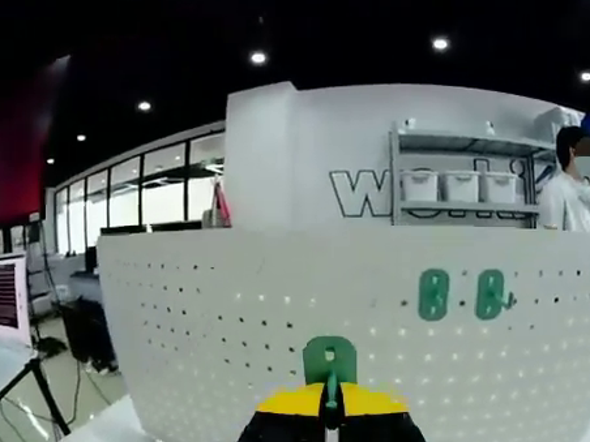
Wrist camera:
Now find how far the green hook at 329,361 is from the surface at 231,197. [m] Leave out the unit.
Answer: 2.70
Tell me how far into the scene the surface at 307,125 sits, measured from the camera. [m] Leave out the unit.
Answer: 2.76
How long would a straight line from the surface at 255,110 to the surface at 124,279 be (m)? Leave out the unit.
Answer: 2.65
